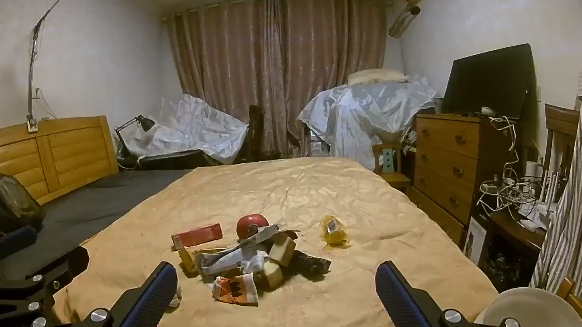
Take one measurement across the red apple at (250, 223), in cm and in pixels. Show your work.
Actual size ≈ 7.3 cm
Endpoints: (236, 232), (263, 216)
Size in pixels = √((263 - 236)² + (232 - 216)²) = 31 px
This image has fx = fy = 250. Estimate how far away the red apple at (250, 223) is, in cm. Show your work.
Distance from the camera = focal length · actual size / size in pixels = 250 · 7.3 / 31 = 58.9 cm
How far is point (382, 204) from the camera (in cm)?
72.1
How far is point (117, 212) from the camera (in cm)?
88.3
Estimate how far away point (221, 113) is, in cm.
260.4
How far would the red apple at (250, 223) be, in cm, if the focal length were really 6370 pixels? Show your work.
Distance from the camera = focal length · actual size / size in pixels = 6370 · 7.3 / 31 = 1500.0 cm
